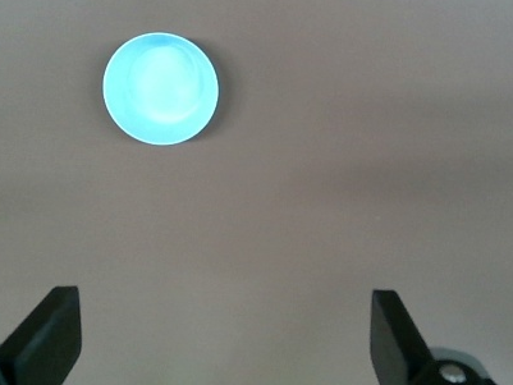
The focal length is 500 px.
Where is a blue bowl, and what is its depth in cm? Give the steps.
Pixel: (161, 92)
Edges: (119, 47), (201, 129)
Apparent size = sqrt((201 - 119)^2 + (129 - 47)^2) = 116 px
True size ≈ 12.2 cm
Distance from the camera = focal length * true size / apparent size = 500 * 12.2 / 116 = 52.6 cm
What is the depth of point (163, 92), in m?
0.560
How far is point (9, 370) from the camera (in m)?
0.112
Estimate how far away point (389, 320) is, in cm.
12.8
